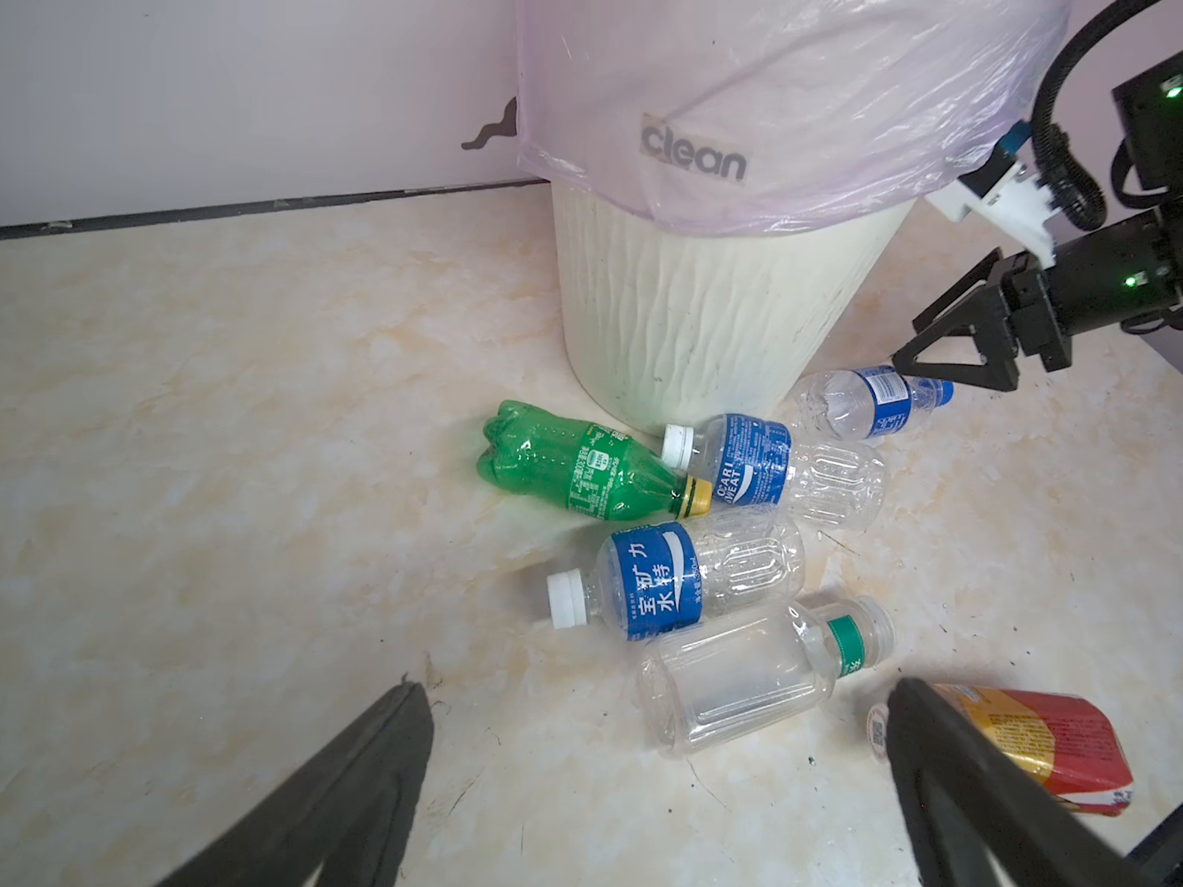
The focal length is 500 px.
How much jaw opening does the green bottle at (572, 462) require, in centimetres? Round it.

Probably around 6 cm.

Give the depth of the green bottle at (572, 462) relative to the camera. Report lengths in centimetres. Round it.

Approximately 33 cm.

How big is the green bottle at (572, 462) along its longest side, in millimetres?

Roughly 156 mm.

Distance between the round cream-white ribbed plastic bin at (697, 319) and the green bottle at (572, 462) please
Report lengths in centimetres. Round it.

I get 12 cm.

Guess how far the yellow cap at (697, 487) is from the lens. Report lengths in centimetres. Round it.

Estimated at 35 cm.

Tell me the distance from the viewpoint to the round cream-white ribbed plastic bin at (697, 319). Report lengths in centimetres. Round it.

The camera is 30 cm from the round cream-white ribbed plastic bin at (697, 319).

